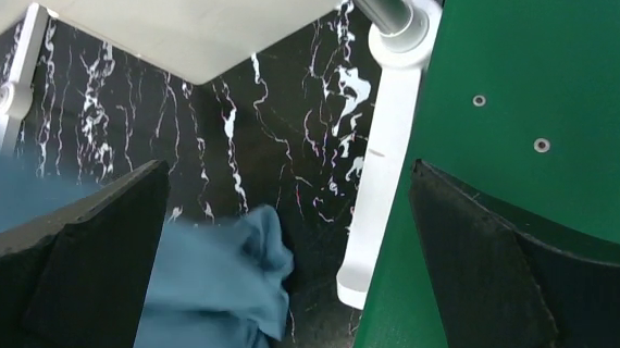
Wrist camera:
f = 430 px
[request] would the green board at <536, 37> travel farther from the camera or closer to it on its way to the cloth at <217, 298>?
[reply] farther
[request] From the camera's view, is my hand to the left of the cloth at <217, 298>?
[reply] Nope
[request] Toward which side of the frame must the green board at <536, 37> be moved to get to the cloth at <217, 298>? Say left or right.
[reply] left
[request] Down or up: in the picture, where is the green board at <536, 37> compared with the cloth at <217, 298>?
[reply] up
